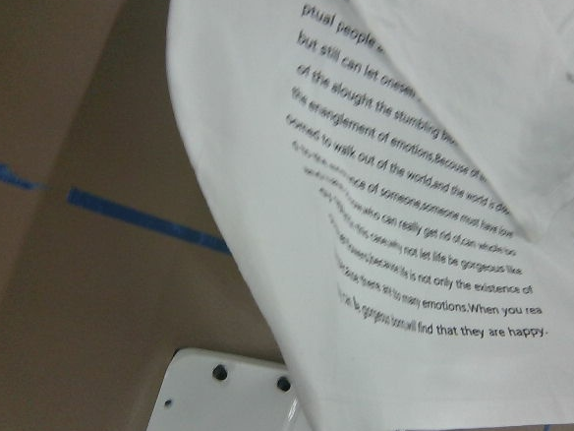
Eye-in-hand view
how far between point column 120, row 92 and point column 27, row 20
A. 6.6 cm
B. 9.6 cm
A.
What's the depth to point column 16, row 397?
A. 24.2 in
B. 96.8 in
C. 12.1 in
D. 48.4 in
C.
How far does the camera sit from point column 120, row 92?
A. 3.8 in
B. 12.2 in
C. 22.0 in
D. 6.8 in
B.
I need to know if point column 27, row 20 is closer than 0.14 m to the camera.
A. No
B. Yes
A.
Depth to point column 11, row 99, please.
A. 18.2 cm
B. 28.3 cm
B.
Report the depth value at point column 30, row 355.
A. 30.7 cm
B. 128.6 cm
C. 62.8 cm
A.
